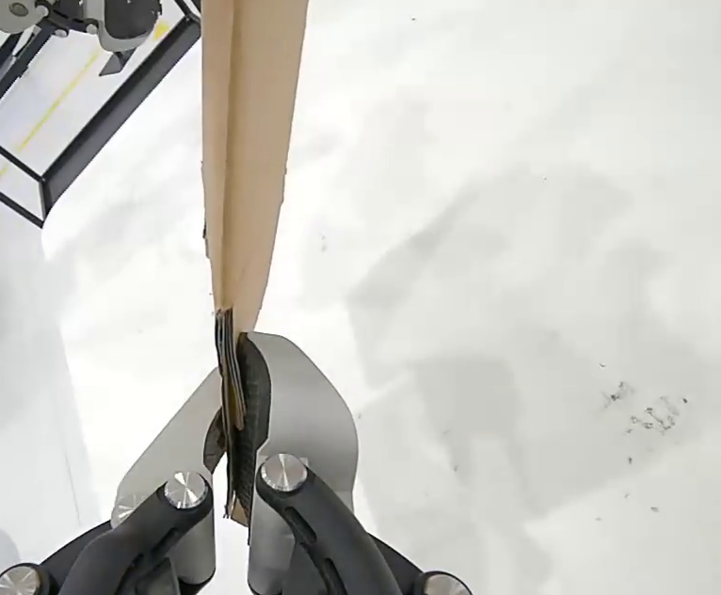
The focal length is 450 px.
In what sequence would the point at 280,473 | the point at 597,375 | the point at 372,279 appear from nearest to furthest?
1. the point at 280,473
2. the point at 597,375
3. the point at 372,279

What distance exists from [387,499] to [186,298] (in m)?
0.23

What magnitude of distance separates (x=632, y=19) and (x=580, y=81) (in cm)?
4.8

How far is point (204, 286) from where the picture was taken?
13.58 inches

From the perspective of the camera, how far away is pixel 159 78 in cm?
128.5

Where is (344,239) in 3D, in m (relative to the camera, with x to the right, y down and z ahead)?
(-0.016, -0.036, 0.311)

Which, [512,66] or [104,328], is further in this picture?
[104,328]

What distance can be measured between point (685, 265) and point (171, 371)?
0.30 m

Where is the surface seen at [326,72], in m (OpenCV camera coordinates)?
(-0.034, -0.187, 0.408)

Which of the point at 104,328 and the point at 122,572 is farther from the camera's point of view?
the point at 104,328

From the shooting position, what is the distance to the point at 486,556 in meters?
0.19

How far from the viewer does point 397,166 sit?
12.69 inches

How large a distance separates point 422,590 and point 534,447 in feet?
0.50

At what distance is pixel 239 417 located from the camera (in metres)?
0.11

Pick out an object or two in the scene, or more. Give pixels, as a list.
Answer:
- cardboard (248, 91)

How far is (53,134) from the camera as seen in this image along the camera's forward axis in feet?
7.84

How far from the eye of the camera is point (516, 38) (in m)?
0.33

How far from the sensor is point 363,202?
31.9 centimetres
